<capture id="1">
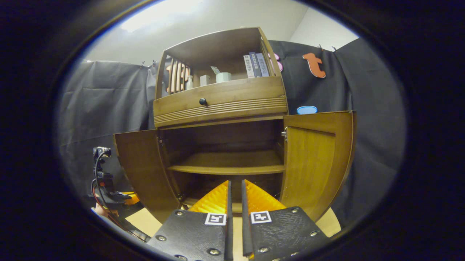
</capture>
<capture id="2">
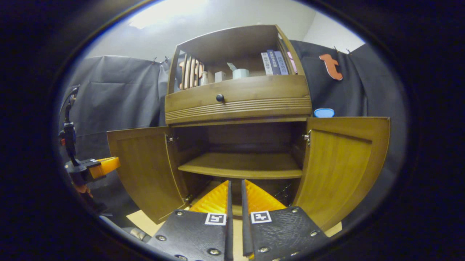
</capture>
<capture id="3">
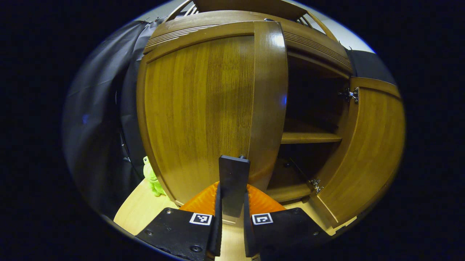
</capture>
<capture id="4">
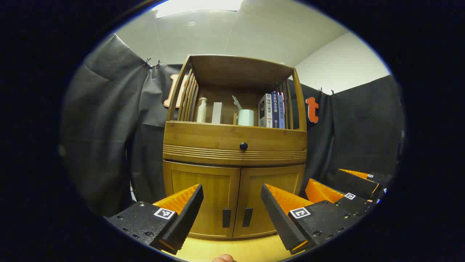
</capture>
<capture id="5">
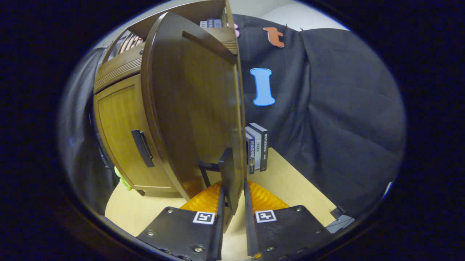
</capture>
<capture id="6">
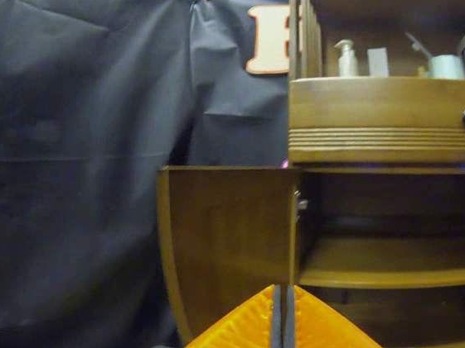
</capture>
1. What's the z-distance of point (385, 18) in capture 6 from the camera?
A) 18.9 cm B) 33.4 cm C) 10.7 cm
B)
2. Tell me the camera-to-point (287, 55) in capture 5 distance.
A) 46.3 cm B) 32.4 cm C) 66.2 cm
C)
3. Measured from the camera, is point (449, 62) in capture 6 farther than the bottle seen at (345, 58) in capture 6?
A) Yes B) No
B)
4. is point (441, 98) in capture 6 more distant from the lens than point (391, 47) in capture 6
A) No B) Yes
A)
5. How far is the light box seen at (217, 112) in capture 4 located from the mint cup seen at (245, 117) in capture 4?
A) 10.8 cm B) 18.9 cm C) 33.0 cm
B)
